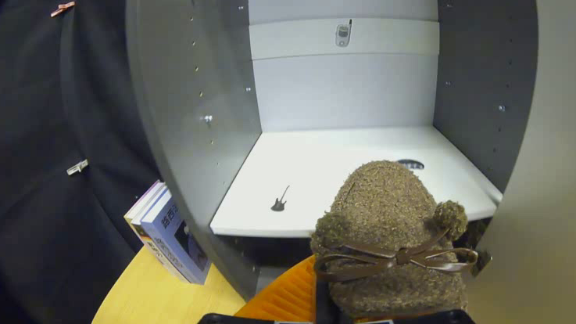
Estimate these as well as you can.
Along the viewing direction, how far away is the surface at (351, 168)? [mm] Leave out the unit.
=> 334
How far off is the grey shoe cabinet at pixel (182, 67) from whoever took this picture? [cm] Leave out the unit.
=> 22.0
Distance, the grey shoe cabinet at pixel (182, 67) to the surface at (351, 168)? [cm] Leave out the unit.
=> 24.9
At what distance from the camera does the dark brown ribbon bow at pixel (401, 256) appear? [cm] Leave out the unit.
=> 10.0
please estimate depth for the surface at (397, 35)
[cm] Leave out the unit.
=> 36.2
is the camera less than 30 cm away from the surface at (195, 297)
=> no
